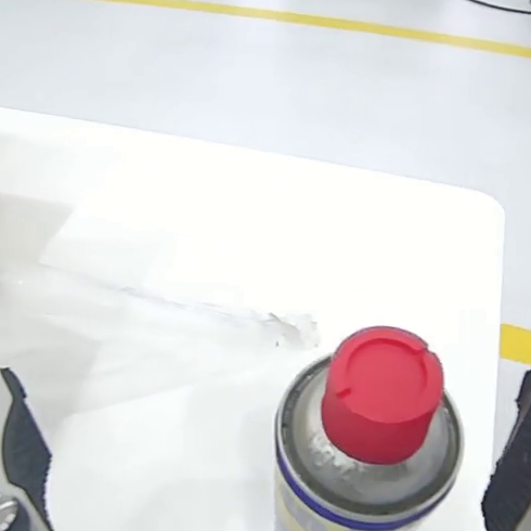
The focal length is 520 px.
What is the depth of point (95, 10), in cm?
221.6
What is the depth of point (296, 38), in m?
2.09
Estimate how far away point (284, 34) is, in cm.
210.7
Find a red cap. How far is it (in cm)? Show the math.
Pixel: (383, 394)
Endpoints: (369, 461), (396, 329)
Apparent size = sqrt((396 - 369)^2 + (461 - 329)^2) = 135 px
True size ≈ 4.0 cm
Distance from the camera = focal length * true size / apparent size = 520 * 4.0 / 135 = 15.4 cm
